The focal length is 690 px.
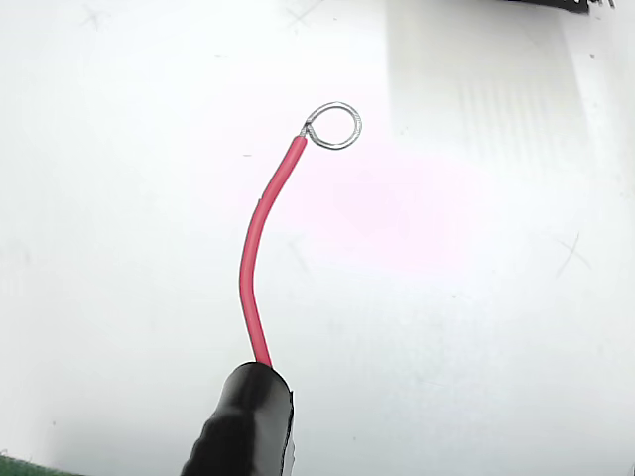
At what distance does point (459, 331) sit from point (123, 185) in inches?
5.70

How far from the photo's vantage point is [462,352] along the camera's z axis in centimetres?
23.9

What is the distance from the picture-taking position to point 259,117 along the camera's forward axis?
11.09 inches

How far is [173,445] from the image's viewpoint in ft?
0.73

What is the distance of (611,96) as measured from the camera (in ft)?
0.95

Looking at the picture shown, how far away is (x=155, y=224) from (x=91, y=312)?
4.3 centimetres

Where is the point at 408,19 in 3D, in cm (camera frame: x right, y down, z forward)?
(3.4, -10.5, 30.8)

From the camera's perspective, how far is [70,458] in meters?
0.22

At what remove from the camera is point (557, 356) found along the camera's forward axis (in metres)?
0.24

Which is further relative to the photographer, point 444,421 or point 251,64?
point 251,64

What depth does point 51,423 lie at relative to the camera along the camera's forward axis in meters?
0.23

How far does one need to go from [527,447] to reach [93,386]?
0.519 ft

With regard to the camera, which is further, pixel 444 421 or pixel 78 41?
pixel 78 41

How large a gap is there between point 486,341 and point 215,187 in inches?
4.71

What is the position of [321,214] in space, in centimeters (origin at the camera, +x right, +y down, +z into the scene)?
(-0.5, -1.0, 26.1)

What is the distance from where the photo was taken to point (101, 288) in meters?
0.25

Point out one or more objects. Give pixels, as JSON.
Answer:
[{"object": "ring terminal", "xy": [333, 127]}, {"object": "red wire", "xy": [255, 249]}]
